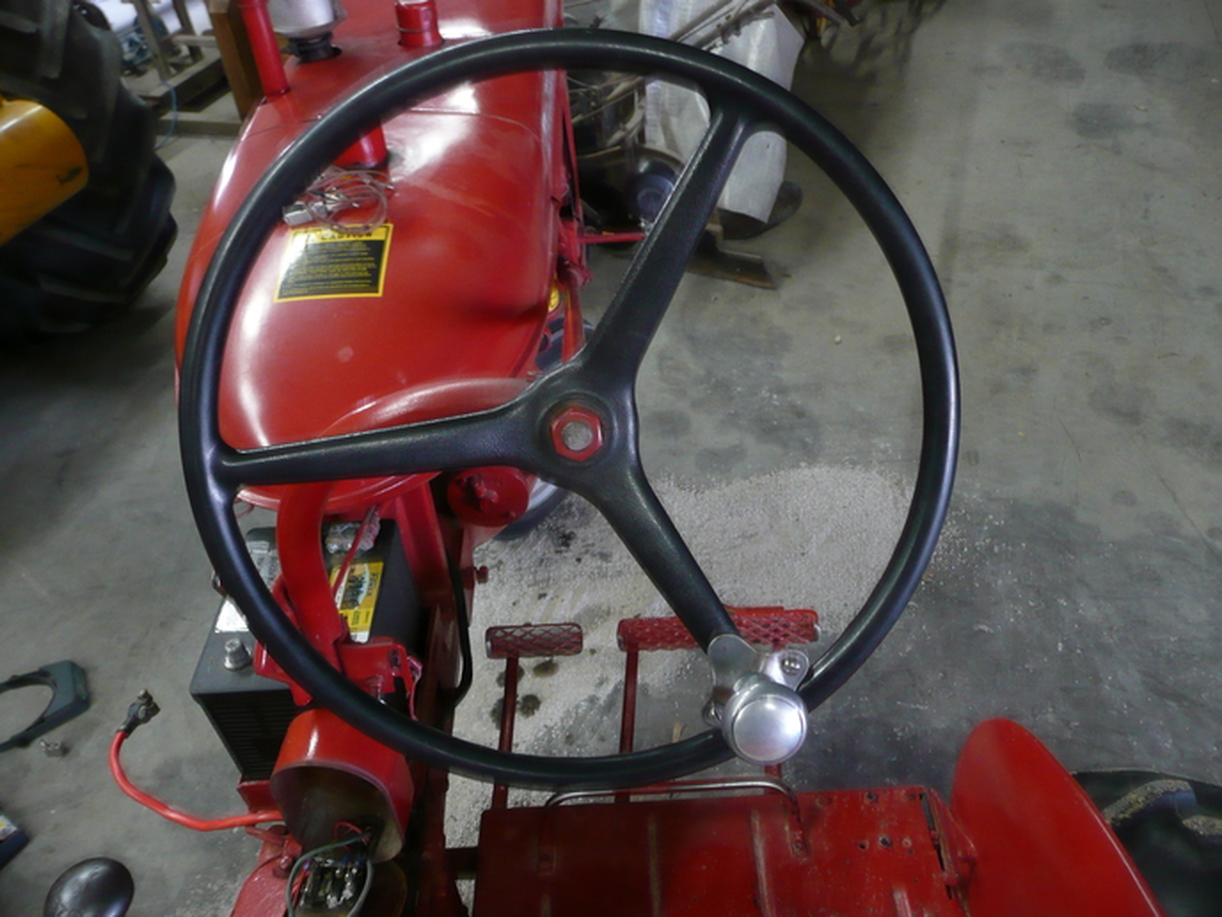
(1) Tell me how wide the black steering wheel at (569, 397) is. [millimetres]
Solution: approximately 451 millimetres
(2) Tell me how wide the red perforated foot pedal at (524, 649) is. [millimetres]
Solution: approximately 85 millimetres
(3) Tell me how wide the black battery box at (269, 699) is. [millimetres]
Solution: approximately 202 millimetres
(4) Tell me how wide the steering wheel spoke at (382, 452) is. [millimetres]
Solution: approximately 25 millimetres
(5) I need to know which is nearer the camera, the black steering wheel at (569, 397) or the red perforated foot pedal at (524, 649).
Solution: the black steering wheel
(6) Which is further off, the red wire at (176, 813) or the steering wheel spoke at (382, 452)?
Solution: the red wire
